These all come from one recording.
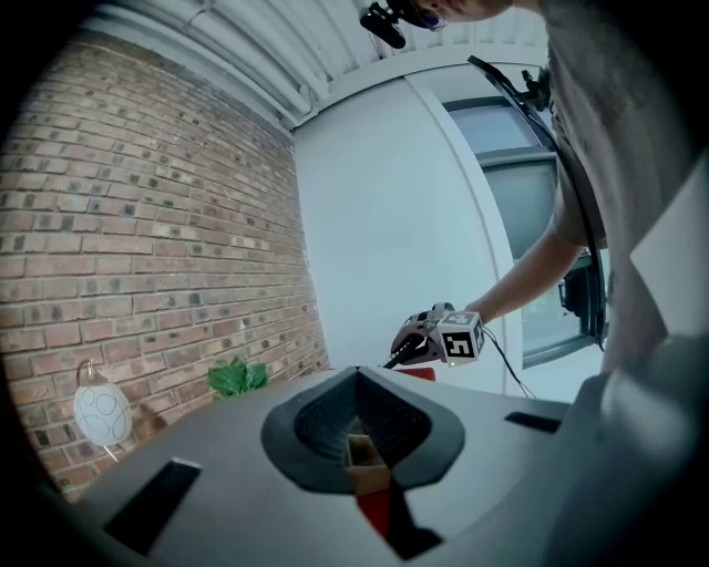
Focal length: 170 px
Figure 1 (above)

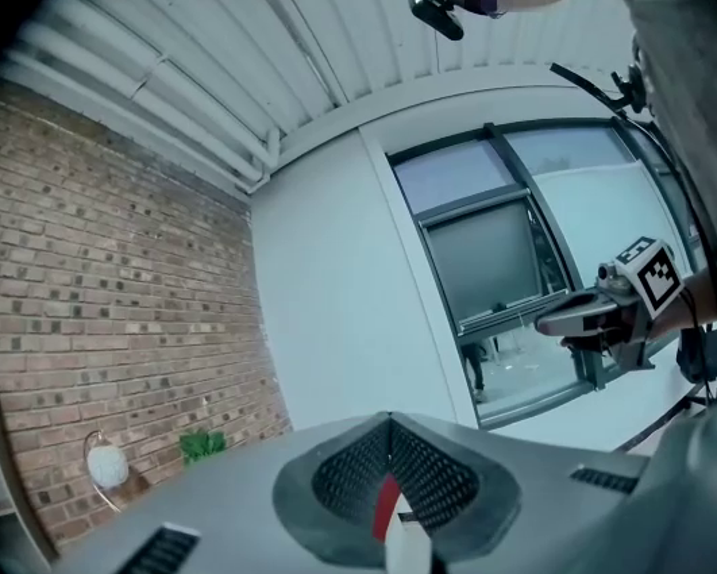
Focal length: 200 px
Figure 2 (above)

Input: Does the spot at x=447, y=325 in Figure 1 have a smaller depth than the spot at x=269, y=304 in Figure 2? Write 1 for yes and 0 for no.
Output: 1
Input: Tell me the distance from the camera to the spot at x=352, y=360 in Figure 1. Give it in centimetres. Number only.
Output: 102.0
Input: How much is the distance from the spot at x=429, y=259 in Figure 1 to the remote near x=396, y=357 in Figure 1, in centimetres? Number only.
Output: 61.7
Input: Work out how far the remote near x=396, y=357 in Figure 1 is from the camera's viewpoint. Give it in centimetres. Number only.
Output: 37.1
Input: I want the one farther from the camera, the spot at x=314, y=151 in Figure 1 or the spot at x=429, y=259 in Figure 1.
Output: spot at x=314, y=151 in Figure 1
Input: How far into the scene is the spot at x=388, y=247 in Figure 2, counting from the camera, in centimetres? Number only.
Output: 116.1
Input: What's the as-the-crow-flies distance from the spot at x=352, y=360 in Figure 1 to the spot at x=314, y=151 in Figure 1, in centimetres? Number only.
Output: 156.4
